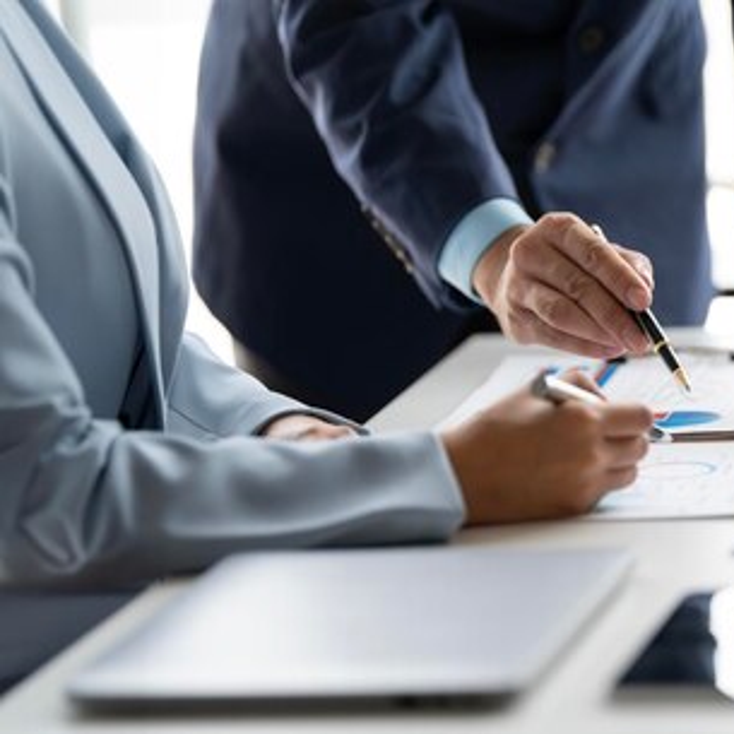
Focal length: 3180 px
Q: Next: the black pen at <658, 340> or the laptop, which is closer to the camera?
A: The laptop.
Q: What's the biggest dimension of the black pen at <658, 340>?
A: Around 0.4 ft.
